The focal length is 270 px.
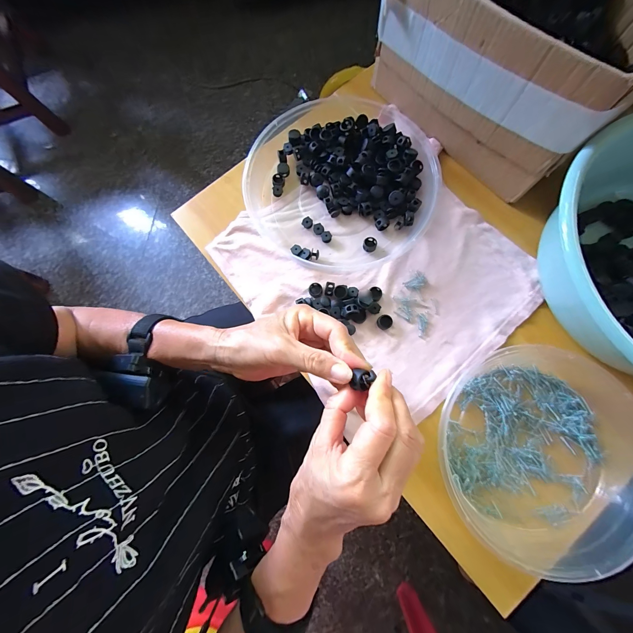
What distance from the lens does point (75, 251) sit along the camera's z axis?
3.063 ft

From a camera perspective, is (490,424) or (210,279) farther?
(210,279)

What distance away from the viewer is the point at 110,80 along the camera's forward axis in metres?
1.01

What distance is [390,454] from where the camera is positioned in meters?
0.17

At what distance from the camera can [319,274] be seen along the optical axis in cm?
34.3

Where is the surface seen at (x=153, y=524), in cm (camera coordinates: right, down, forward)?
(-12.4, 15.8, 20.6)

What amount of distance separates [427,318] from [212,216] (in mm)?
312

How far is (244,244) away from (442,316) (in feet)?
0.86

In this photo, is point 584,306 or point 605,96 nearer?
point 605,96

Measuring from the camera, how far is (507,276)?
1.082 ft

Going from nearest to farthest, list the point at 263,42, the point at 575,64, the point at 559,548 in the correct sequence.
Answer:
1. the point at 575,64
2. the point at 559,548
3. the point at 263,42

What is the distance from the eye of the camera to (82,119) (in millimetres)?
1029

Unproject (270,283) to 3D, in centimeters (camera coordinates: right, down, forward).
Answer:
(-5.7, -4.2, 33.8)

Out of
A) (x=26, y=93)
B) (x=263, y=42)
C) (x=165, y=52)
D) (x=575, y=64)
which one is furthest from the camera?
(x=263, y=42)

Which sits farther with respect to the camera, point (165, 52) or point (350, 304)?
point (165, 52)

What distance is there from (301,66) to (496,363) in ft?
4.94

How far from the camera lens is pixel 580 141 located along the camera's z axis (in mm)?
259

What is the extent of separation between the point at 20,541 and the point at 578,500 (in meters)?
0.46

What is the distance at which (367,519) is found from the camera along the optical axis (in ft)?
0.55

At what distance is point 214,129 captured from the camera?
3.391 feet

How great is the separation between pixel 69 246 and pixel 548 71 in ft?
4.18

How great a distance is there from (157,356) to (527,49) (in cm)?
43.3

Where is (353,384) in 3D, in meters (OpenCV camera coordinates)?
(0.029, 0.052, 0.208)
